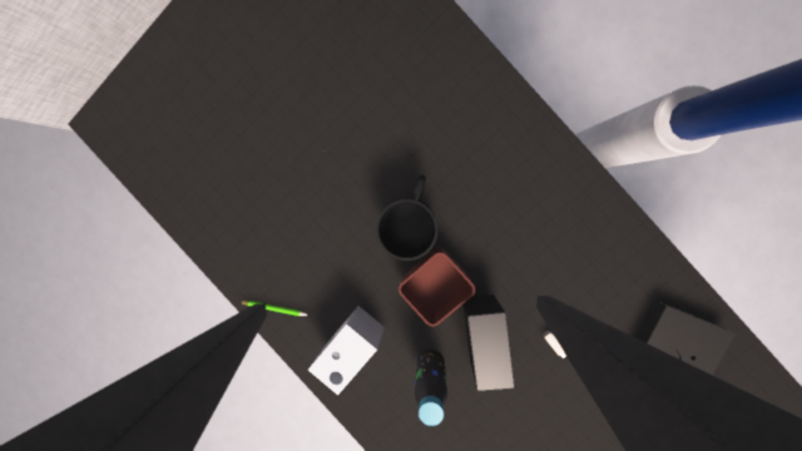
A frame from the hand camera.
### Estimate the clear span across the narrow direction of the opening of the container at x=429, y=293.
74 mm

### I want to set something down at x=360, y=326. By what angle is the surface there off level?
89 degrees

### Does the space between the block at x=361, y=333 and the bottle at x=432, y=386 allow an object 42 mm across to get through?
yes

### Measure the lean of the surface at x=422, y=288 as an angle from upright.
90 degrees

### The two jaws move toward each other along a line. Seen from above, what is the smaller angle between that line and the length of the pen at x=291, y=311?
11 degrees

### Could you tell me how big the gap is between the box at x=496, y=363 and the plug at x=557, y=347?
66 mm

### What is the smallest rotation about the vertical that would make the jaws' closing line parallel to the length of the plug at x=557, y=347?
52 degrees

